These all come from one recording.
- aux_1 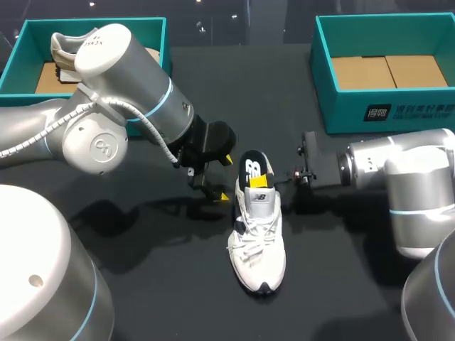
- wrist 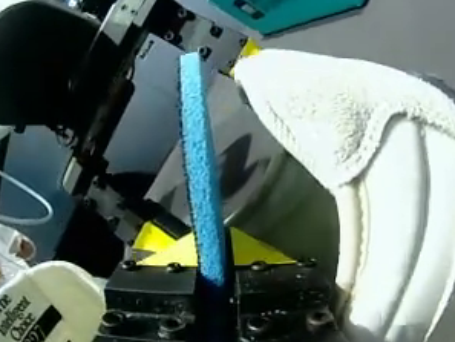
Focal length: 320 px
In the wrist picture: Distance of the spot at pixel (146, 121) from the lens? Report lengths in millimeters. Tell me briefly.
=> Approximately 2506 millimetres.
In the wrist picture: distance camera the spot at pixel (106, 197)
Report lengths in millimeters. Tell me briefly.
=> Around 178 millimetres.
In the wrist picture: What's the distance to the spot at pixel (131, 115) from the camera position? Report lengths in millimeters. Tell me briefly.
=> Close to 2464 millimetres.
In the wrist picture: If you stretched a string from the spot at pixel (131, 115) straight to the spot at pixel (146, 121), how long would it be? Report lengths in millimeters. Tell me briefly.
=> My estimate is 132 millimetres.
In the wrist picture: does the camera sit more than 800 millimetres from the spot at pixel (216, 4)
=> no
